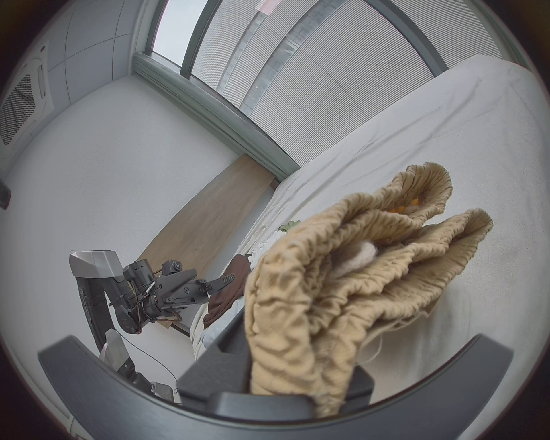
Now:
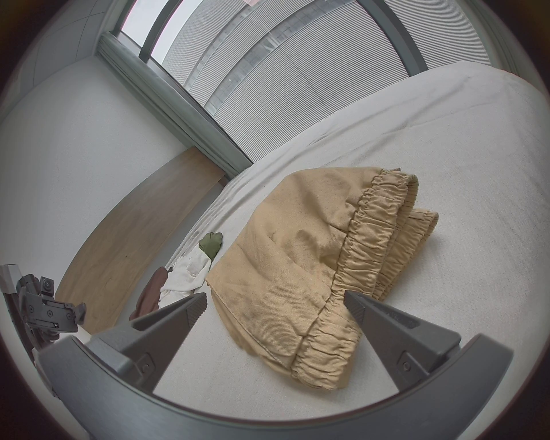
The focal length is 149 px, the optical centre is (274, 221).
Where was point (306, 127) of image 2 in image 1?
[347, 130]
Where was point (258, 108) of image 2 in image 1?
[303, 116]
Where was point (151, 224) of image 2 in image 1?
[217, 221]
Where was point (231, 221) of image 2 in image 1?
[305, 213]
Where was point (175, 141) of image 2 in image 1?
[228, 150]
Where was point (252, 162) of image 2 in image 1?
[299, 165]
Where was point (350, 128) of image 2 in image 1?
[392, 137]
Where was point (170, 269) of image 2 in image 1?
[247, 254]
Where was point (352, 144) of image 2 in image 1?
[396, 152]
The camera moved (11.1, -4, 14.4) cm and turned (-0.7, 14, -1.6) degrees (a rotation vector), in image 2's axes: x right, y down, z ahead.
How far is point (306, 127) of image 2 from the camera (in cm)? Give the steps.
Match in image 1: (347, 130)
Lens distortion: too large to triangulate
Depth ≈ 89.1 cm
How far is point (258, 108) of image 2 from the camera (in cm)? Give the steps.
Match in image 1: (303, 116)
Lens distortion: too large to triangulate
Depth ≈ 89.2 cm
